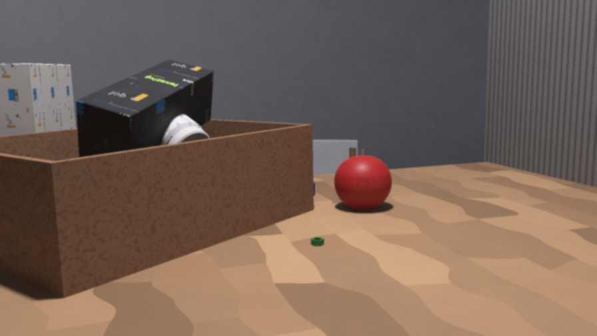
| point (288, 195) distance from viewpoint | 75.0 centimeters |
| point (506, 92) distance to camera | 110.6 centimeters |
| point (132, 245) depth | 55.4 centimeters |
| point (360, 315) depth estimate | 45.5 centimeters |
